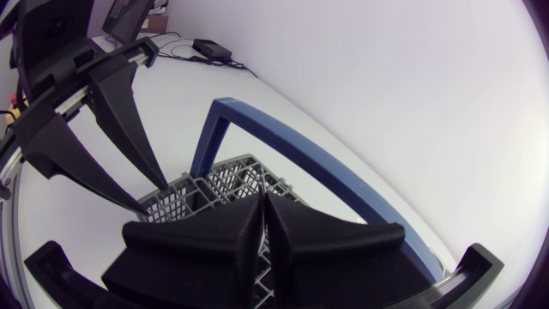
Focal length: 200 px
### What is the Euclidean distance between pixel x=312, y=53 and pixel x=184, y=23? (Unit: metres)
1.255 metres

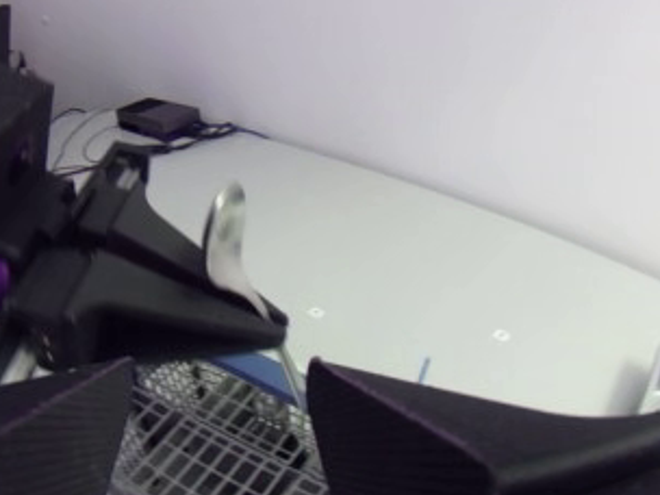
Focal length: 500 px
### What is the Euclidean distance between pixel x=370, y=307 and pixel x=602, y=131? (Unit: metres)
0.433 metres

